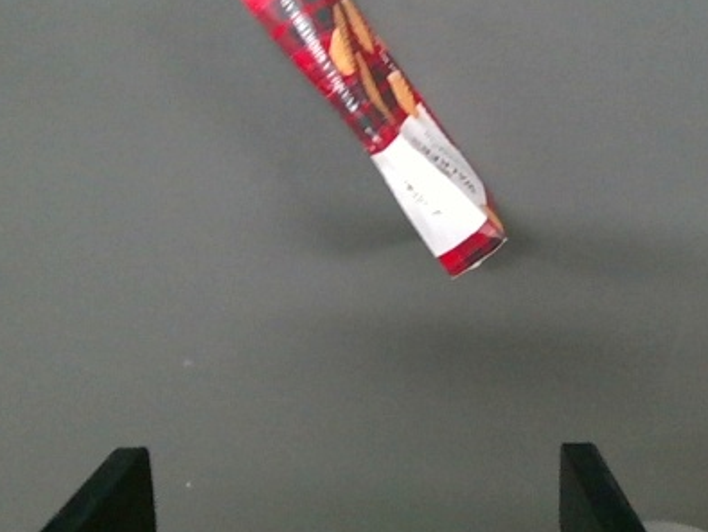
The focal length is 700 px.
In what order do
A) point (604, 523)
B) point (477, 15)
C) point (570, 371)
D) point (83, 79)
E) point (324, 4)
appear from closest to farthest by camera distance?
point (604, 523), point (324, 4), point (477, 15), point (83, 79), point (570, 371)

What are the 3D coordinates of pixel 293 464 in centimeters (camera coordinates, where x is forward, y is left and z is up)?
(59.4, 4.9, -16.4)

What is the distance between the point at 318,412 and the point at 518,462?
0.170 metres

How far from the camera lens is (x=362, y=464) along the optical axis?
58.8 cm

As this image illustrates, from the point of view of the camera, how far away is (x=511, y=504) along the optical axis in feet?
1.934

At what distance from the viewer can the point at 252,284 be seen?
0.545 m

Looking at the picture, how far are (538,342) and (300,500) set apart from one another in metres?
0.242

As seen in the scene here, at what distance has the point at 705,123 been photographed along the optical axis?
476 millimetres

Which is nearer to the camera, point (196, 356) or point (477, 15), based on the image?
point (477, 15)

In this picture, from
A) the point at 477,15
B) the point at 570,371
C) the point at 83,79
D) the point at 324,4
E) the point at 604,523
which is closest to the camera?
the point at 604,523

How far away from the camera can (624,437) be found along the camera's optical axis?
56.1 cm

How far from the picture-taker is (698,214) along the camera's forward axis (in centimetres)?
49.7

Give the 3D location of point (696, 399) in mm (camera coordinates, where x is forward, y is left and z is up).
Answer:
(545, -274, -107)

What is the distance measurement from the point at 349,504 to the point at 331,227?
0.798 ft

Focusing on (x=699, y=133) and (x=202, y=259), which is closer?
(x=699, y=133)

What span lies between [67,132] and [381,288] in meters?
0.258

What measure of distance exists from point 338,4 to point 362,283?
0.212 metres

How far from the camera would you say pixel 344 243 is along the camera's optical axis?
0.528 meters

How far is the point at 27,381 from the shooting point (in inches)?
23.17

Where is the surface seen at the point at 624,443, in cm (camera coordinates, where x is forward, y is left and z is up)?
(56.3, -22.1, -14.5)

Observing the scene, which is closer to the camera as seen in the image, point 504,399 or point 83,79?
point 83,79

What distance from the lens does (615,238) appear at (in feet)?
1.668

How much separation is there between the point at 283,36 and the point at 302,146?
131 millimetres
